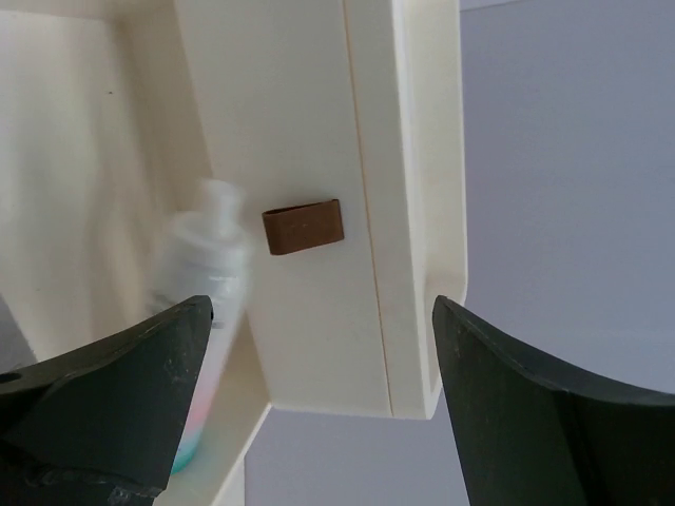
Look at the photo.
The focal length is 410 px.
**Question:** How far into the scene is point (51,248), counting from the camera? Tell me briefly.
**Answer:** Seen from the camera, point (51,248) lies at a depth of 200 millimetres.

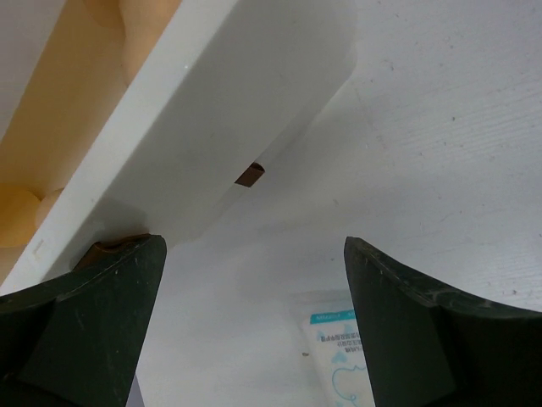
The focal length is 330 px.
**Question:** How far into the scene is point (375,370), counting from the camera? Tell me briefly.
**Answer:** Seen from the camera, point (375,370) lies at a depth of 110 millimetres.

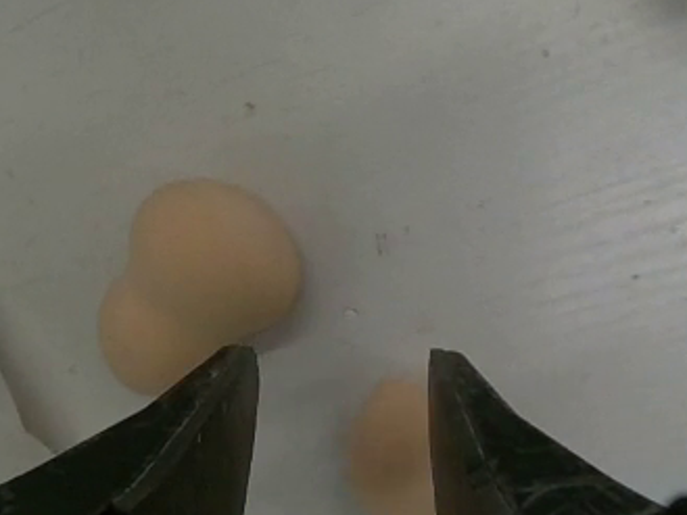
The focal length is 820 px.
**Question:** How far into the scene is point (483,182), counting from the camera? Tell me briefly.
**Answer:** Seen from the camera, point (483,182) lies at a depth of 192 millimetres.

